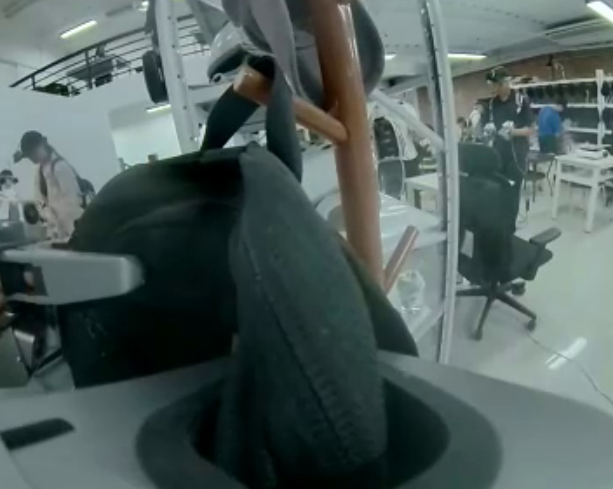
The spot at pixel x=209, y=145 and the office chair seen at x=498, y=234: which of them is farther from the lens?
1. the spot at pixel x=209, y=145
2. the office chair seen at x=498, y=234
2.

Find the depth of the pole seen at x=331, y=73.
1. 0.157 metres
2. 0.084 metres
1.

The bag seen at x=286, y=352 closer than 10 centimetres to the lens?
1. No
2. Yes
2.

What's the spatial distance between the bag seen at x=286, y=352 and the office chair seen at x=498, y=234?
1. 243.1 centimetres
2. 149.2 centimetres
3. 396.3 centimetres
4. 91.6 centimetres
2.

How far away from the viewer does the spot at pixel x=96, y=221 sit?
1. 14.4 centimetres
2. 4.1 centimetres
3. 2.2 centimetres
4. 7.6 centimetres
1.

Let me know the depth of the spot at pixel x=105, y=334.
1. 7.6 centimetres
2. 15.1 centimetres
2.

